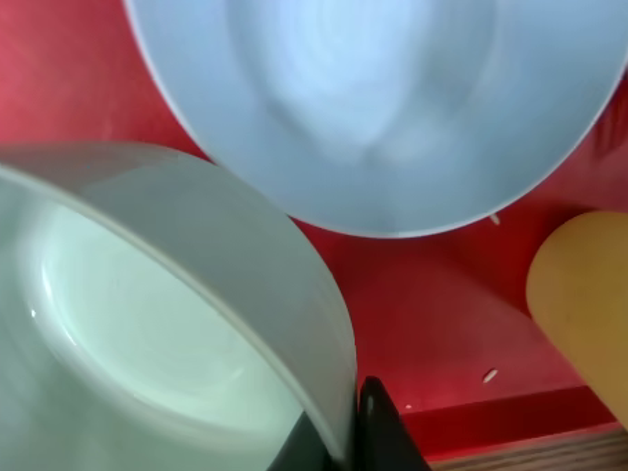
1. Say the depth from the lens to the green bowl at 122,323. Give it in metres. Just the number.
0.142
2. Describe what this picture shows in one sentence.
A close-up from a gripper's camera shows a pale green bowl by the dark gripper tips, with a pale blue dish and a rounded yellow object on a red surface.
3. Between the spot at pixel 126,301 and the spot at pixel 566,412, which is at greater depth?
spot at pixel 566,412
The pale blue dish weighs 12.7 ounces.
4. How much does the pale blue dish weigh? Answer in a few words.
12.7 ounces
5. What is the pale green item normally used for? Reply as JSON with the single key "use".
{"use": "holding food"}
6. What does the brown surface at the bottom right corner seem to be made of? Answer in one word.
Wood
